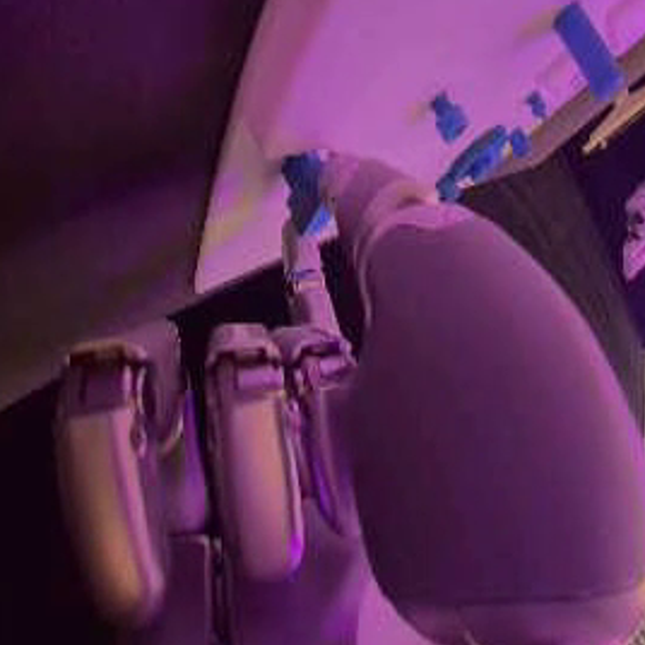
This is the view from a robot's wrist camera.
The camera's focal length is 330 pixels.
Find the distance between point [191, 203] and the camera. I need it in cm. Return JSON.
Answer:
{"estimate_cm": 12.7}
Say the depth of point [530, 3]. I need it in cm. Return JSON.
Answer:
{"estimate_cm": 7.8}
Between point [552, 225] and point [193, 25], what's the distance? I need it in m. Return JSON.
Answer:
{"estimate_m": 1.835}
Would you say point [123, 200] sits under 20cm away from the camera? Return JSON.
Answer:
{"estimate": true}
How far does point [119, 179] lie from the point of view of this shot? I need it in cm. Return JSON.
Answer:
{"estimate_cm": 9.4}
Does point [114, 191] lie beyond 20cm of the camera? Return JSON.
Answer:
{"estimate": false}
